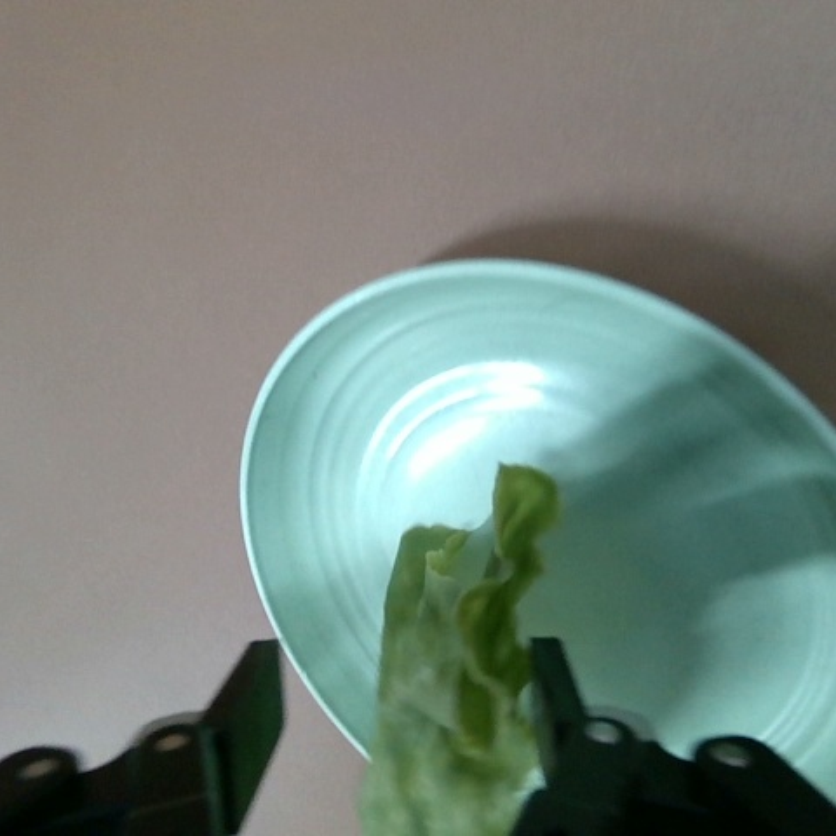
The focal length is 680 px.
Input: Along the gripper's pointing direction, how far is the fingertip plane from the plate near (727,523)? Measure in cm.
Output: 0.8
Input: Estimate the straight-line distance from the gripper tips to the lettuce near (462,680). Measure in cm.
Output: 1.6
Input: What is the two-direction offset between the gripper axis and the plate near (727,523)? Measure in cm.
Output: 8.0 to the right, then 3.3 up
